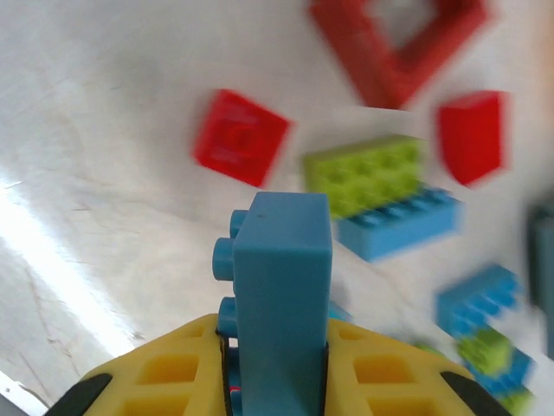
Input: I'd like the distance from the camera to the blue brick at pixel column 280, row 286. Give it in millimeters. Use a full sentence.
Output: The blue brick at pixel column 280, row 286 has a depth from the camera of 66 millimeters.
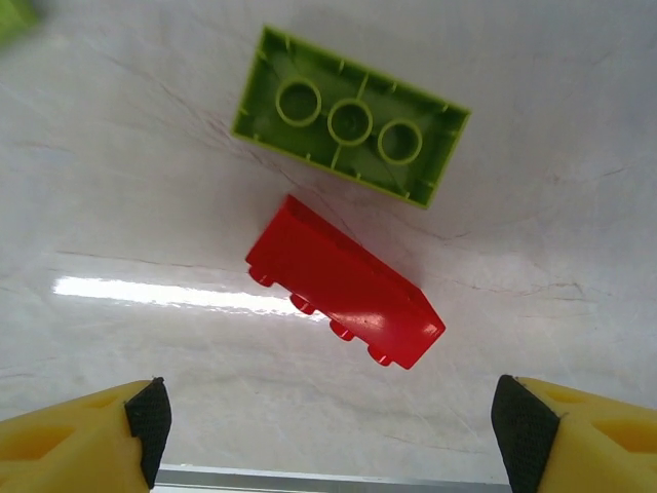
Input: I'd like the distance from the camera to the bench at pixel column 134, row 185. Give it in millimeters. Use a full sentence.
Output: The bench at pixel column 134, row 185 has a depth from the camera of 141 millimeters.
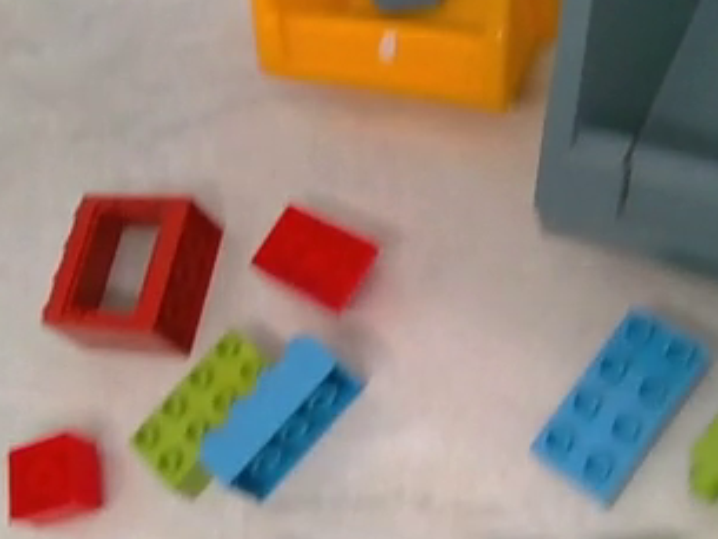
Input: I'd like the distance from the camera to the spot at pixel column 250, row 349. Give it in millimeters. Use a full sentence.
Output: The spot at pixel column 250, row 349 has a depth from the camera of 374 millimeters.
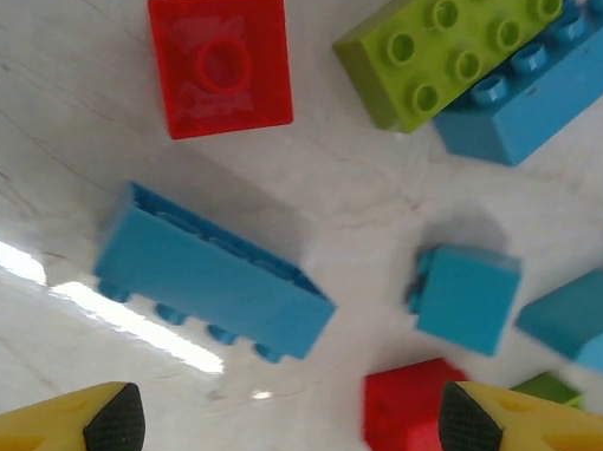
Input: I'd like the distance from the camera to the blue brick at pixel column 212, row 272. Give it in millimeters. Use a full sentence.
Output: The blue brick at pixel column 212, row 272 has a depth from the camera of 116 millimeters.
